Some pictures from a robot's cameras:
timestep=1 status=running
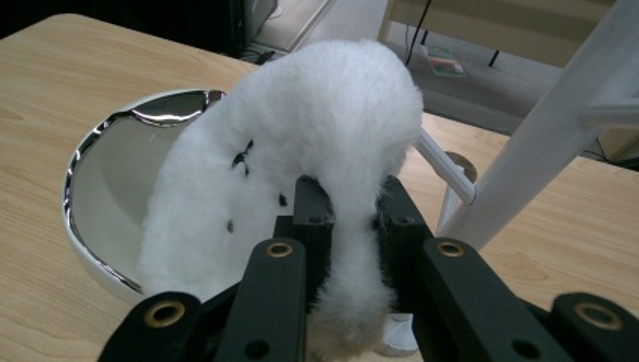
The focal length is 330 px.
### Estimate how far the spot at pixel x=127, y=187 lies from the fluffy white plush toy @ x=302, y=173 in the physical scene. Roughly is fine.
134 mm.

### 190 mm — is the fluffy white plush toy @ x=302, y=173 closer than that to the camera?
Yep.

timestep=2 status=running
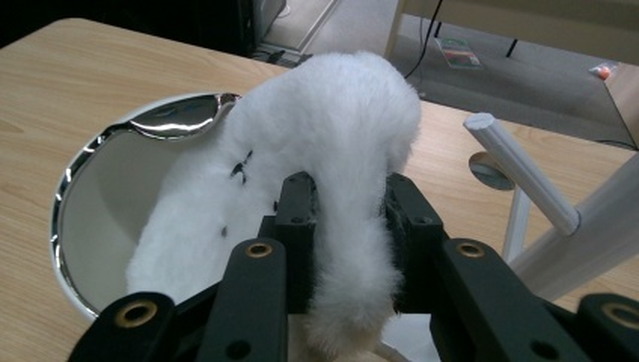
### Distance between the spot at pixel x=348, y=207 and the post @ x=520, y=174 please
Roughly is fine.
54 mm.

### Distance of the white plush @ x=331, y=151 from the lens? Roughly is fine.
94 mm.

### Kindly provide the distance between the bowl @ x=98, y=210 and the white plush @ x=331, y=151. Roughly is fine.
125 mm.

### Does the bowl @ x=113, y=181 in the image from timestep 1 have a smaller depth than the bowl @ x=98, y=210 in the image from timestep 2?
Nope.

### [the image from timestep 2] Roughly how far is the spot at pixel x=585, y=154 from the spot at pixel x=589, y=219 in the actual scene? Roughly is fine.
314 mm.

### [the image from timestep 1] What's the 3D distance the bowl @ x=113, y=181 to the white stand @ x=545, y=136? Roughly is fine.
206 mm.

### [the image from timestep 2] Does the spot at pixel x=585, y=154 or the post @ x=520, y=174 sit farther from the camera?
The spot at pixel x=585, y=154.

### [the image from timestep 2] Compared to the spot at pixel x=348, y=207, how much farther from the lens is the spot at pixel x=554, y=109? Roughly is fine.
1373 mm.

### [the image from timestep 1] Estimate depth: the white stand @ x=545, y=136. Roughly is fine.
107 mm.

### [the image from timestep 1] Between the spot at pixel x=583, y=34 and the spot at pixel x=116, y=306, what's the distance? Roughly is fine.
1613 mm.

